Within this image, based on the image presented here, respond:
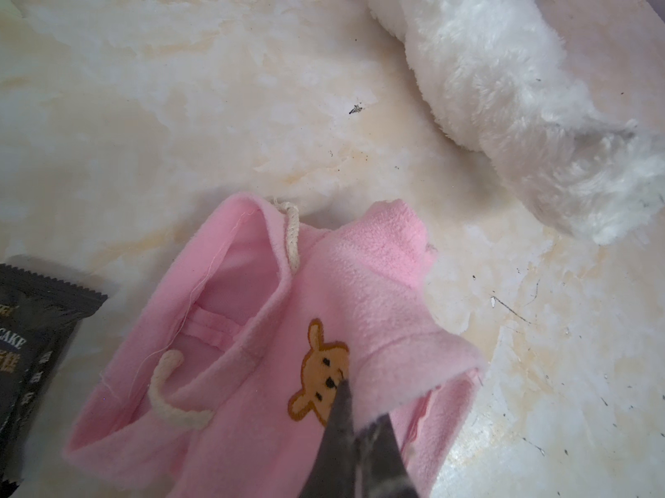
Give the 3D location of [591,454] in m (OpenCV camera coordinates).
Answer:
(0.175, 0.130, 0.180)

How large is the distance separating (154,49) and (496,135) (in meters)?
0.257

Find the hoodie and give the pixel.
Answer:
(228, 345)

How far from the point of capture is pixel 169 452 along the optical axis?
0.453ft

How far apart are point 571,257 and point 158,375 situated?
0.994ft

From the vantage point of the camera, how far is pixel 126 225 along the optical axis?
0.177m

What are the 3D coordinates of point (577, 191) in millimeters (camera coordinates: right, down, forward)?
(136, -30, 143)

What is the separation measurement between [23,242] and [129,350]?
89 millimetres

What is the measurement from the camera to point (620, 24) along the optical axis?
359 mm

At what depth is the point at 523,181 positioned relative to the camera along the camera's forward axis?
0.552 ft

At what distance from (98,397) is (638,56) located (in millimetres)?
648

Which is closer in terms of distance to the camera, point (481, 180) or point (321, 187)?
point (321, 187)

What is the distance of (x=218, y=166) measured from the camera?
0.197 meters

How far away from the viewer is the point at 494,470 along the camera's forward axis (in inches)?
6.63

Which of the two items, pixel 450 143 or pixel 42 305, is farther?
pixel 450 143

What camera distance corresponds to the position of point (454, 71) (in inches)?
7.42

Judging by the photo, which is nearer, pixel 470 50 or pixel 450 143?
pixel 470 50

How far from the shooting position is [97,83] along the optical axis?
200 millimetres
